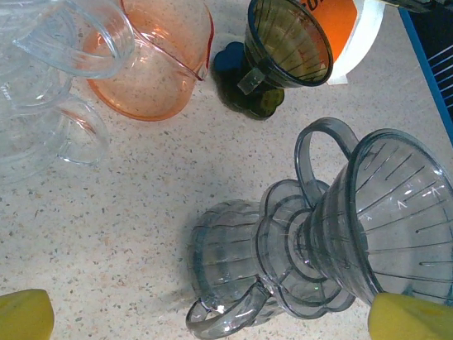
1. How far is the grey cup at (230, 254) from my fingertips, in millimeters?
approx 143 millimeters
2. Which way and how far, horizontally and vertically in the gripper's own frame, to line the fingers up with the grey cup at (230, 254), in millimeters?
right 15 millimeters / down 74 millimeters
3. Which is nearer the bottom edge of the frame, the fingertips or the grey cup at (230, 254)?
the fingertips
